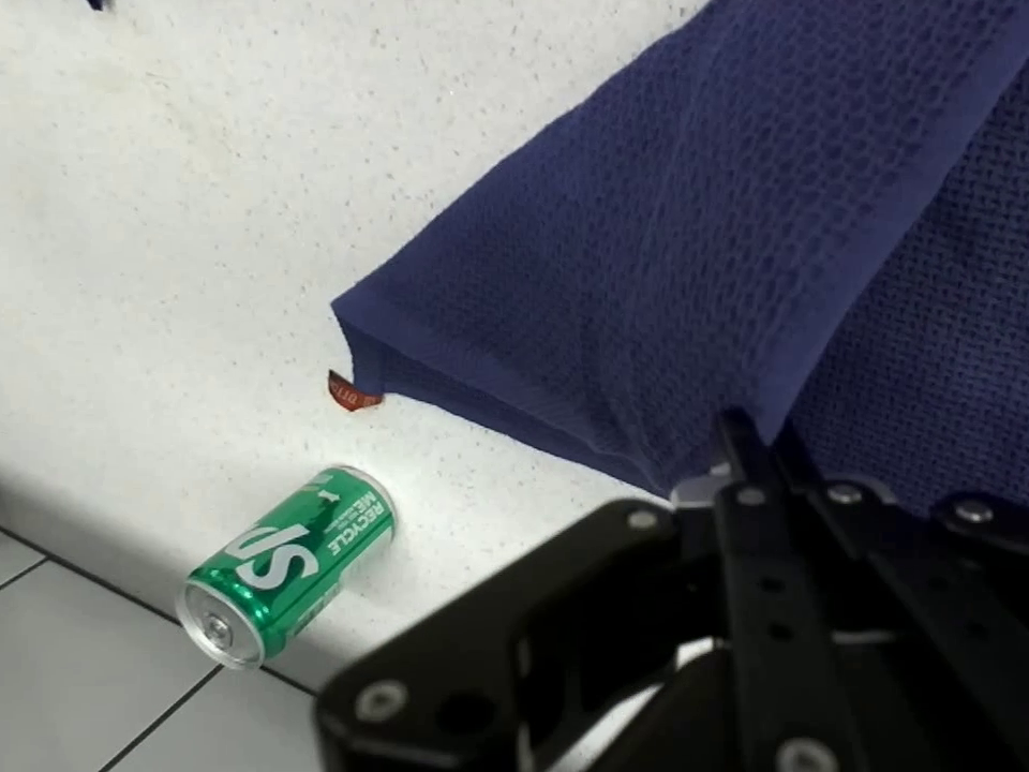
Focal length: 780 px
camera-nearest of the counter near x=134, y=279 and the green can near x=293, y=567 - The green can.
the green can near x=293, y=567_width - 0.055 m.
